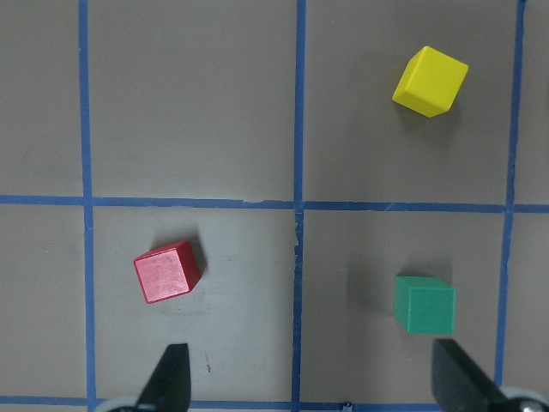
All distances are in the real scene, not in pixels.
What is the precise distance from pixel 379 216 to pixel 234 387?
0.27m

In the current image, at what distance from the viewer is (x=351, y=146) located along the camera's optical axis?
453mm

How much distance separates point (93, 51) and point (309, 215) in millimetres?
302

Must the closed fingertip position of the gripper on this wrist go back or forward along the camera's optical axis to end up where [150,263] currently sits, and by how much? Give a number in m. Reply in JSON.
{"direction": "forward", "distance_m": 0.248}

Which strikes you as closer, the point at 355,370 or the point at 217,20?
the point at 217,20

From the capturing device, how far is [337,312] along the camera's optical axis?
1.535 feet

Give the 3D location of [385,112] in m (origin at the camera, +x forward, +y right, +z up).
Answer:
(0.450, 0.123, 0.107)

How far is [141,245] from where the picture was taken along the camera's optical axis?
18.12 inches

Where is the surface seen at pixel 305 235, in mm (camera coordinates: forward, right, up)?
(460, 34, -32)

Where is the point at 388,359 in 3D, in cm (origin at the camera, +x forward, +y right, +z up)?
(47.2, 13.2, -18.0)

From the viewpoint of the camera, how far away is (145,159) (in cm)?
45.2

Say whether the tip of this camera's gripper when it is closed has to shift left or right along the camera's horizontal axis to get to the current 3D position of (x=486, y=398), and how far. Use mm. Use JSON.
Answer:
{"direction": "right", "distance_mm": 45}

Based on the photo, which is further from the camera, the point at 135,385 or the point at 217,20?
the point at 135,385

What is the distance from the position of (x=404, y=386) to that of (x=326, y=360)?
99 mm

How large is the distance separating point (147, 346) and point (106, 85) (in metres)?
0.30

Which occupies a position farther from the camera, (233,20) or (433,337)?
(433,337)

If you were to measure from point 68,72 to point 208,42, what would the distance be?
0.16 meters

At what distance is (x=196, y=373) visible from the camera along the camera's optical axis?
1.551 feet

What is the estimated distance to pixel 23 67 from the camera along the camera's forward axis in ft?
1.45

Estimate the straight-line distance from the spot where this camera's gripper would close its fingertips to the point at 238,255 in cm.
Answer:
30.7

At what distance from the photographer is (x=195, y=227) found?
459mm

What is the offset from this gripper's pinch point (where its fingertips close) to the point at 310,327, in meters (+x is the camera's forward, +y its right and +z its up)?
(0.309, 0.028, -0.084)

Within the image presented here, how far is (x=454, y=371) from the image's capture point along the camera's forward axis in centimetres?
12.6

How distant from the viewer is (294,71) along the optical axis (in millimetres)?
446

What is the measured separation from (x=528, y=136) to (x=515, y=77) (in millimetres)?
68
